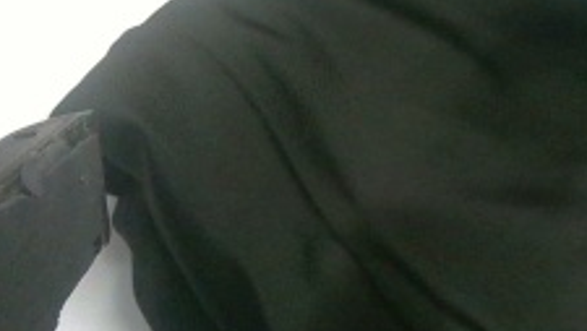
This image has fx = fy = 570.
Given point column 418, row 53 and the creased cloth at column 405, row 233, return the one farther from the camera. point column 418, row 53
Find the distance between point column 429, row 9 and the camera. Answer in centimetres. about 18.8 centimetres
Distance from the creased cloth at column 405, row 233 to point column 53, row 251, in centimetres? about 10.0 centimetres
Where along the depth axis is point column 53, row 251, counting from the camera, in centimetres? about 7.5 centimetres
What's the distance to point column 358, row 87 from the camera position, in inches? about 6.8 inches
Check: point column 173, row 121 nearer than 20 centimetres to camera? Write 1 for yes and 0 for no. 1
